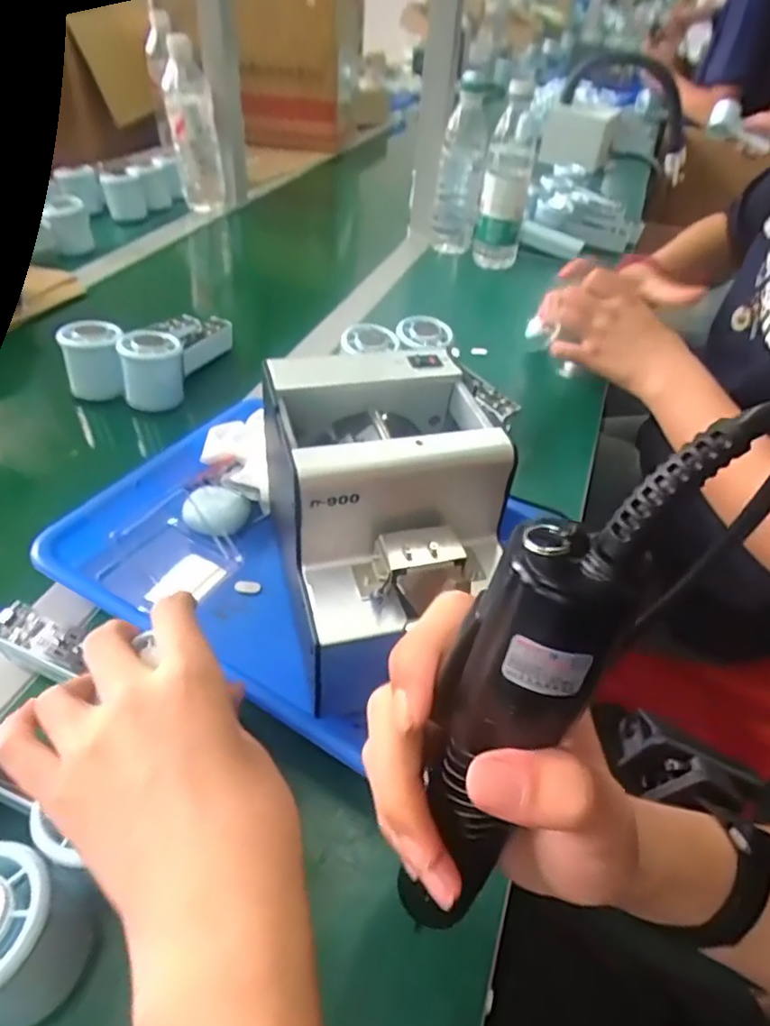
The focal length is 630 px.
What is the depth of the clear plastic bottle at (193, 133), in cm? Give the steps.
Edge pixels: (175, 32), (208, 211)
Real span ≈ 26.9 cm
Apparent span = sqrt((208 - 175)^2 + (211 - 32)^2) = 182 px
Depth = focal length * real span / apparent span = 630 * 26.9 / 182 = 93.1 cm
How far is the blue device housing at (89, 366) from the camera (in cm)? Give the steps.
Edge pixels: (89, 319), (89, 402)
Real span ≈ 7.8 cm
Apparent span = 402 - 319 = 83 px
Depth = focal length * real span / apparent span = 630 * 7.8 / 83 = 59.2 cm
